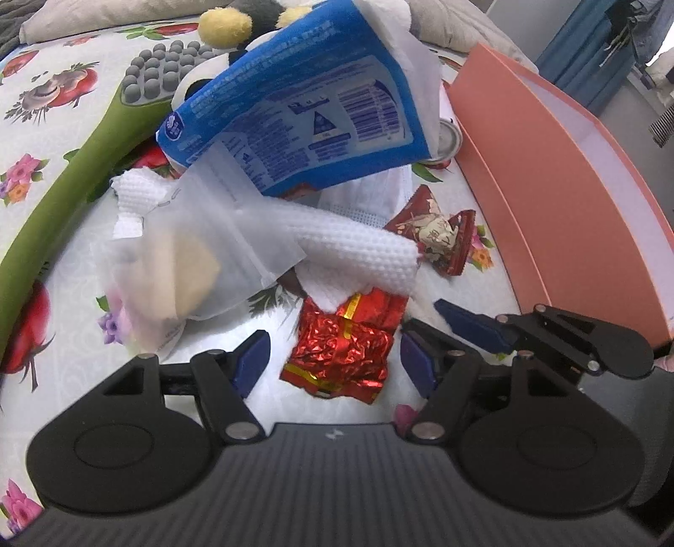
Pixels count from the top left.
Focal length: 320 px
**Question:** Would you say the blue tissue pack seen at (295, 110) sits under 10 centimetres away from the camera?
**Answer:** No

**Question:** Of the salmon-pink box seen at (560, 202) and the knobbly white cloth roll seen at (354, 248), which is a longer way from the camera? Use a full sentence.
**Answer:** Comparing the salmon-pink box seen at (560, 202) with the knobbly white cloth roll seen at (354, 248), the object at greater depth is the salmon-pink box.

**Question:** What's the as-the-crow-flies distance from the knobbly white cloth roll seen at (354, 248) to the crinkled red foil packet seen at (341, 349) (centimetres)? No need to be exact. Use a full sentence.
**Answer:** The crinkled red foil packet seen at (341, 349) lies at a distance from the knobbly white cloth roll seen at (354, 248) of about 5 centimetres.

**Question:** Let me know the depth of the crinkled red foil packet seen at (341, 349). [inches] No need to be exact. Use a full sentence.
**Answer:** The range from the camera to the crinkled red foil packet seen at (341, 349) is 6 inches.

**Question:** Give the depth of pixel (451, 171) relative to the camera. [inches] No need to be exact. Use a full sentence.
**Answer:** From the viewpoint of this photo, pixel (451, 171) is 12 inches away.

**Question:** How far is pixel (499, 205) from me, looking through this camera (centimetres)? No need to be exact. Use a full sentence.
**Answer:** From the viewpoint of this photo, pixel (499, 205) is 26 centimetres away.

